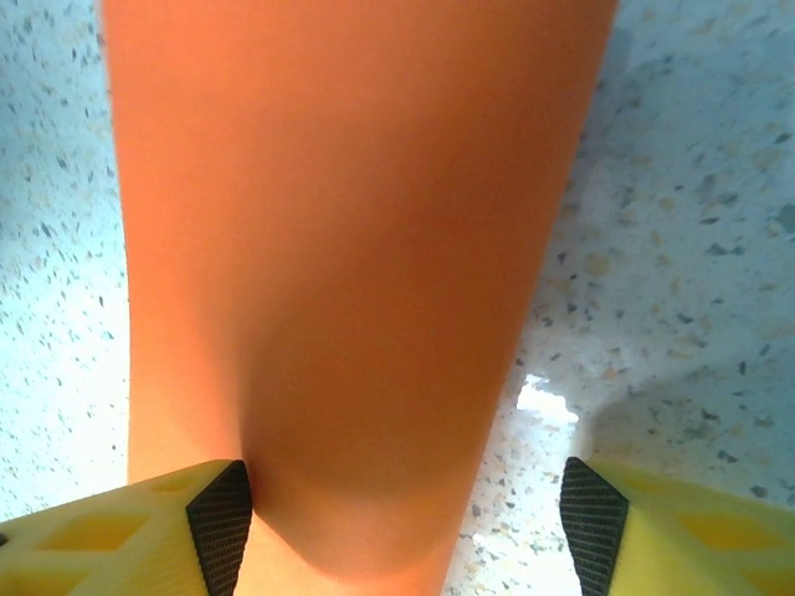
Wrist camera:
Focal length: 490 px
Tell me whether the paper seen at [347, 247] sits left of the fingers. Yes or no?
yes

Along the line the hand is pointing, how far ahead of the fingertips does the paper seen at [347, 247] lie (cm)? Tell me briefly.
1.7 cm ahead.

vertical offset, wrist-cam image, gripper line to the paper seen at [347, 247]
Give it in cm. Tell me briefly.
4.1 cm up.

